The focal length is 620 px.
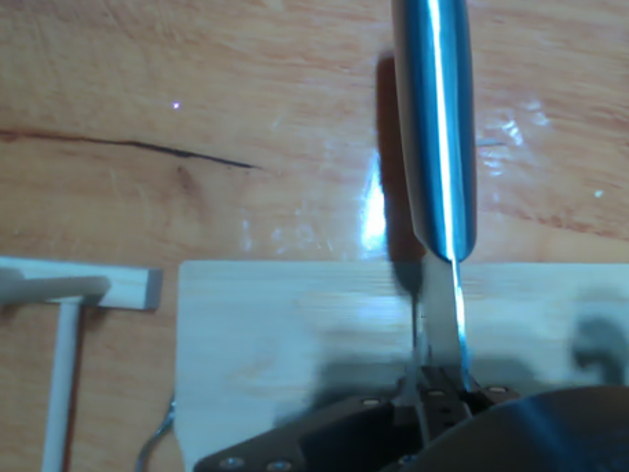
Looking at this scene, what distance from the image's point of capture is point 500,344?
28.2cm

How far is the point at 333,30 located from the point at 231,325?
0.512 feet

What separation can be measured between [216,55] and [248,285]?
0.121 metres

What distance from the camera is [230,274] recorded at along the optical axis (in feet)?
0.965

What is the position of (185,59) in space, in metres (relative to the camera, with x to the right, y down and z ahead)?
(-0.066, -0.090, 0.323)

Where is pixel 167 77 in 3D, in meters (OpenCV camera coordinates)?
(-0.075, -0.081, 0.323)

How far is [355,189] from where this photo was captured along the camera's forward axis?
1.017 feet

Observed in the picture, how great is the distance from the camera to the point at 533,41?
0.308m

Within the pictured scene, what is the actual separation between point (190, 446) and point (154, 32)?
20.7 centimetres

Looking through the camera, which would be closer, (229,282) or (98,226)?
(229,282)

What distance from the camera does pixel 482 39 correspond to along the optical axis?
12.22 inches

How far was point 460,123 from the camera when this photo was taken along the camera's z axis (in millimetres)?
174

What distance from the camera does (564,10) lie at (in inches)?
12.11

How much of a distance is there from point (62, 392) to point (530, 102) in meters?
0.267

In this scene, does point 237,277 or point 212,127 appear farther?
point 212,127

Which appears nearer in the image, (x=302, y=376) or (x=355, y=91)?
(x=302, y=376)

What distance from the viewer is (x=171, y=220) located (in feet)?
1.041

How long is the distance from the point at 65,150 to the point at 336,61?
0.146 m

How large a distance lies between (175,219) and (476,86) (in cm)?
16.5

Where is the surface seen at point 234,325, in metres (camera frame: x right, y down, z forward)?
(-0.037, 0.042, 0.292)

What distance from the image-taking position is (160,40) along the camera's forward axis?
325mm
